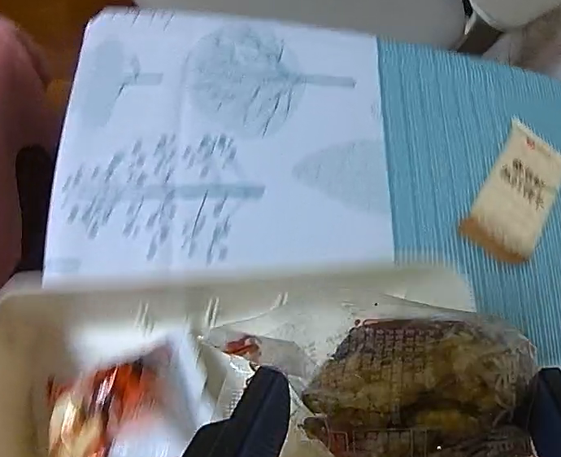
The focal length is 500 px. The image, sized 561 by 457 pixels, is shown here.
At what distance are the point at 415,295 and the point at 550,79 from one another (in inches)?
12.58

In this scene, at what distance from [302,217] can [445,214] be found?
0.106 metres

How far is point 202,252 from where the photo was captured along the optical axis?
30.9 cm

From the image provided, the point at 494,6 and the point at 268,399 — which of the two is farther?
the point at 494,6

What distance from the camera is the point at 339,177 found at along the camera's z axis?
1.126 ft

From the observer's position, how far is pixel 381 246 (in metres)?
0.330

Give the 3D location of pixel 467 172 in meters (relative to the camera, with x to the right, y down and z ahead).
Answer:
(0.142, -0.044, 0.365)

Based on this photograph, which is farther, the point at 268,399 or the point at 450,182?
the point at 450,182

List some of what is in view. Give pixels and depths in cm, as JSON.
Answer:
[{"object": "small table", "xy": [210, 156], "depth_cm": 33.1}, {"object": "tan flat packet", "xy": [515, 196], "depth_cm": 35.3}]

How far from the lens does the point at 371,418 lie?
108 mm

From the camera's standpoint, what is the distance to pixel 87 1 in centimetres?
111.4

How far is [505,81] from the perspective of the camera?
411 mm

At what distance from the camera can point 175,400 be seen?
0.746ft

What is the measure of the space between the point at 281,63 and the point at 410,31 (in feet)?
1.259

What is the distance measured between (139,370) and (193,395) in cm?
3.4

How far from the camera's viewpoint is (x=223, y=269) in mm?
307

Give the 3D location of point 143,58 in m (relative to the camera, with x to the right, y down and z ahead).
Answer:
(-0.105, -0.122, 0.345)

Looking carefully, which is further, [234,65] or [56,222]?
[234,65]
